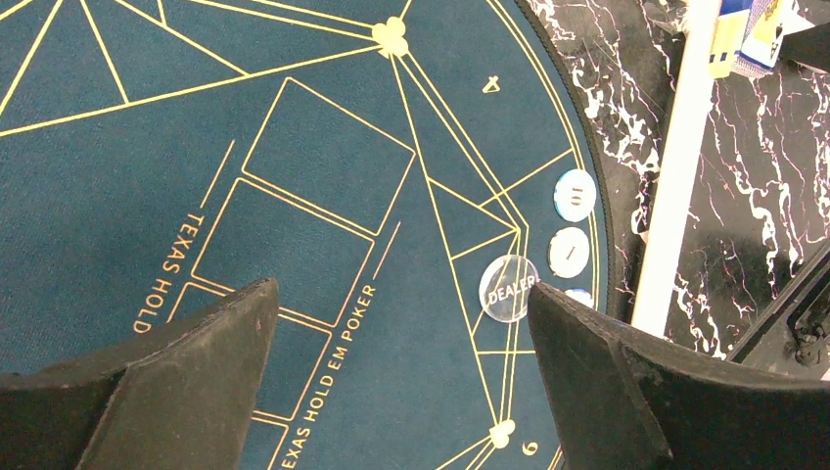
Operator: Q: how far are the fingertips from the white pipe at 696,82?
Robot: It measures 340mm.
